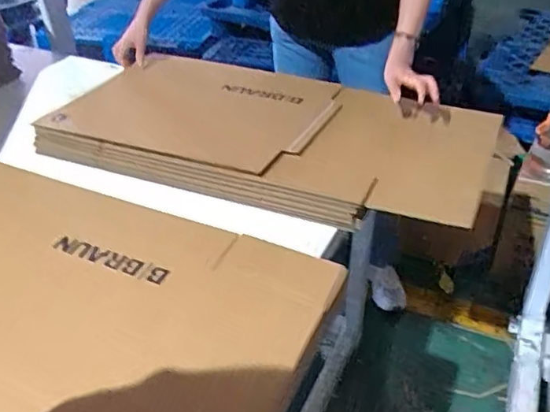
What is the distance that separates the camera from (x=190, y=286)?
0.87m

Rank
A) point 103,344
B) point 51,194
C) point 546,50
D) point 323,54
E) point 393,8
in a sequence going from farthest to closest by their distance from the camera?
point 546,50
point 323,54
point 393,8
point 51,194
point 103,344

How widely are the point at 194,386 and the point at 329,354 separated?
926 mm

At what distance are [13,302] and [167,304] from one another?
0.802 ft

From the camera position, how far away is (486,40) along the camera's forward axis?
2.19m

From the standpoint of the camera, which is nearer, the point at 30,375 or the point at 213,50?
the point at 30,375

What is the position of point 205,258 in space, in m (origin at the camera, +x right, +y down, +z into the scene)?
(-0.112, 0.086, 0.906)

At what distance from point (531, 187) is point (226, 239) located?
1.18m

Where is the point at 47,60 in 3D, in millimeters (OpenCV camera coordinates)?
(-680, -436, 1678)

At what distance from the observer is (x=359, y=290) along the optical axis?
5.185 feet

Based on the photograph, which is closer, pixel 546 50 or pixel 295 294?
pixel 295 294

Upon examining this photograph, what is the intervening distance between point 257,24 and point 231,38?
20.7 centimetres

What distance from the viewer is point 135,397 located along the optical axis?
28.22 inches

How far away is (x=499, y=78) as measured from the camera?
2313mm

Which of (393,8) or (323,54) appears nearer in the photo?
(393,8)

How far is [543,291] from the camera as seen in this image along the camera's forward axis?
149.6 cm

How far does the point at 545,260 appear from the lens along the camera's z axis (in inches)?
57.95

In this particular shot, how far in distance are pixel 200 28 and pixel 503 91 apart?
1.31 meters

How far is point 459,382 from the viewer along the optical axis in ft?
5.35

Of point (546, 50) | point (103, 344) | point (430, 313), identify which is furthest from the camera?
point (546, 50)

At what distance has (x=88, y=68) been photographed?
1759 mm

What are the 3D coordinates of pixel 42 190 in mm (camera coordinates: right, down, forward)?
(-431, -29, 1036)

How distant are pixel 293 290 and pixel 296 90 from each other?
2.176 feet
